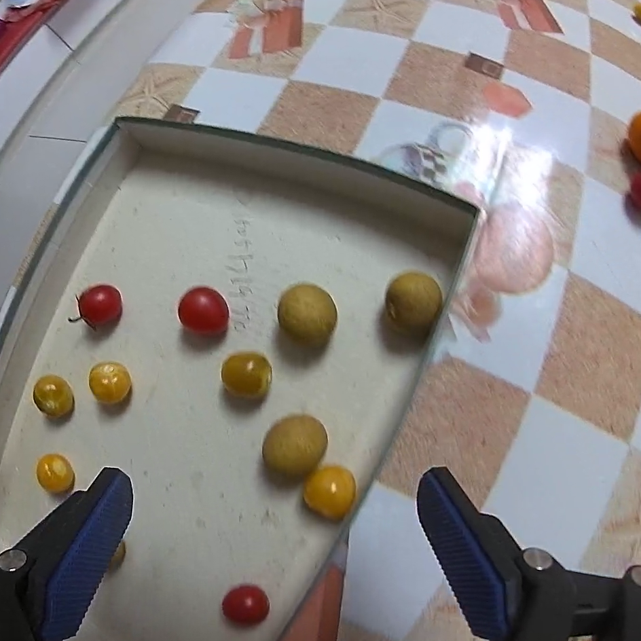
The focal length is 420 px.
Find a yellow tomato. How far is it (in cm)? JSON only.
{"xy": [329, 492], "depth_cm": 16.4}
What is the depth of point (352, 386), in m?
0.184
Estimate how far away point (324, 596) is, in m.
0.175
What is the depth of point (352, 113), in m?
0.210
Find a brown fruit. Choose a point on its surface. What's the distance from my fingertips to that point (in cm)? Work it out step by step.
Where the fingertips would meet: pixel (277, 478), depth: about 12.9 cm
Brown fruit: pixel (295, 446), depth: about 16.3 cm
Forward = object depth - fingertip depth = 16.3 - 12.9 = 3.4 cm
Right of the fingertips: about 0.7 cm
Down from the fingertips: about -0.4 cm
Total distance = sqrt(forward^2 + right^2 + down^2) = sqrt(3.4^2 + 0.7^2 + (-0.4)^2) = 3.5 cm
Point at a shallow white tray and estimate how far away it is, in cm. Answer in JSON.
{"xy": [284, 147], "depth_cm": 17.9}
